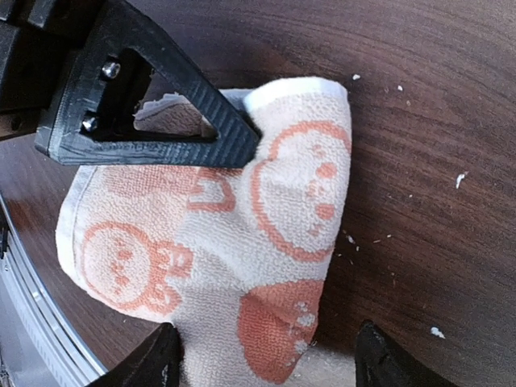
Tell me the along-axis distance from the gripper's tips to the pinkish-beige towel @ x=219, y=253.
roughly 0.017 metres
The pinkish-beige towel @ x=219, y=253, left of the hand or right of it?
left
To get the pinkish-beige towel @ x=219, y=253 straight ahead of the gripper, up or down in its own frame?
up
